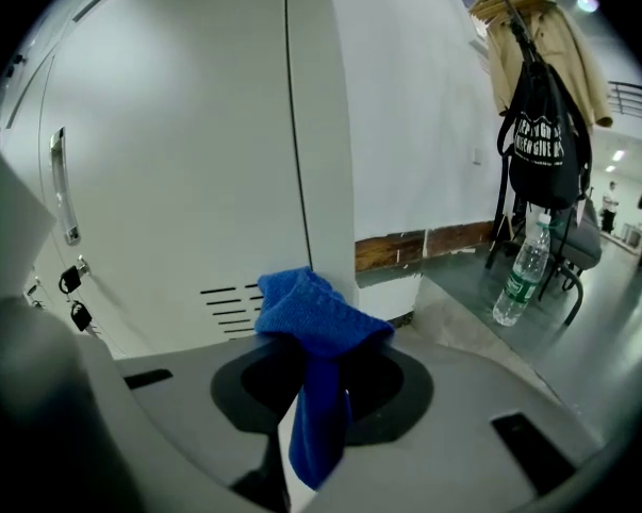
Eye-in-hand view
[request] Is the white locker doors at pixel [182, 184] farther from the camera than the point at [396, 319]? True or false?
[reply] false
[request] Is the point at [336, 261] farther from the camera than the blue cloth at pixel [314, 328]? True or false?
[reply] true
[request] Is the point at [323, 320] farther from the camera than the point at [410, 324]? True or false?
[reply] false
[request] Is the point at [430, 247] farther from the camera than the point at [186, 167]? True or false?
[reply] true
[request] Where along the depth axis is the point at [362, 139], counting from the camera, in m?
[reply] 0.464 metres
[request] I want to know how far the white locker doors at pixel [182, 184] is from the blue cloth at pixel [314, 328]. Use m.
[reply] 0.110 metres
[request] Estimate the distance that separates the point at [362, 139] and the point at [186, 167]. Use m.
[reply] 0.569 metres
